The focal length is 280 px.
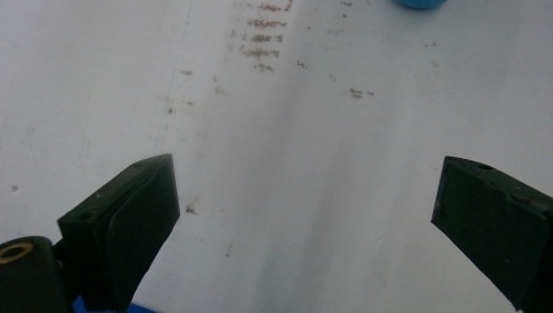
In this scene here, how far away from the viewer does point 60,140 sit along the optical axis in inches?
8.84

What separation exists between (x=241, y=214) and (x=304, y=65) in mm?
113

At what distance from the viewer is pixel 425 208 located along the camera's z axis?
0.595 feet

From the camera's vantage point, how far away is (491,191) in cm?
7.0

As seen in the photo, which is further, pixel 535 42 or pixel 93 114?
pixel 93 114

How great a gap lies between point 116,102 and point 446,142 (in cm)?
24.0

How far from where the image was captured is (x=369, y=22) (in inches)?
7.62

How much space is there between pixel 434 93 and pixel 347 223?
10.4cm

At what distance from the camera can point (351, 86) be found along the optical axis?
0.19 meters

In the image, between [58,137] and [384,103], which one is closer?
[384,103]

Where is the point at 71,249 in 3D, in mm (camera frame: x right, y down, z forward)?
(-44, 20, 60)

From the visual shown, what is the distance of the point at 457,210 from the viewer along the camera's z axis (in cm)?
8.3

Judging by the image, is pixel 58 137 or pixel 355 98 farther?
pixel 58 137

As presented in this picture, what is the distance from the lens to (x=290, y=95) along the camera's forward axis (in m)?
0.20

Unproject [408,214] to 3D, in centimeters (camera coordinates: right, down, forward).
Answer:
(8.7, 3.8, 18.3)

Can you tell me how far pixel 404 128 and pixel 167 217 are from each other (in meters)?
0.16

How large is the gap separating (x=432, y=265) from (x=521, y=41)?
0.505ft

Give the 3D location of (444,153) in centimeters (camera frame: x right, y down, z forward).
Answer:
(10.9, -0.2, 18.2)

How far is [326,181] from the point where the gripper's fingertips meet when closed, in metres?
0.08

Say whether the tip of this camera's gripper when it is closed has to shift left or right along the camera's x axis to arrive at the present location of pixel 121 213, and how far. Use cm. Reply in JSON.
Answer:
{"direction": "left", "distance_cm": 4.7}

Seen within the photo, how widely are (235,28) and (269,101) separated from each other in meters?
0.06

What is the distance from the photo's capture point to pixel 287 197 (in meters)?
0.19

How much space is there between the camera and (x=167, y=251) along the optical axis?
0.20m

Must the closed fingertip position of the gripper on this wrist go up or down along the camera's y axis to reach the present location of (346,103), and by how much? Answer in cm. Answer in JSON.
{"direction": "up", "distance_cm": 4.2}

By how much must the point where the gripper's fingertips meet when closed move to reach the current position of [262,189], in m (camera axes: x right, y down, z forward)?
(-0.019, 0.017, 0.085)
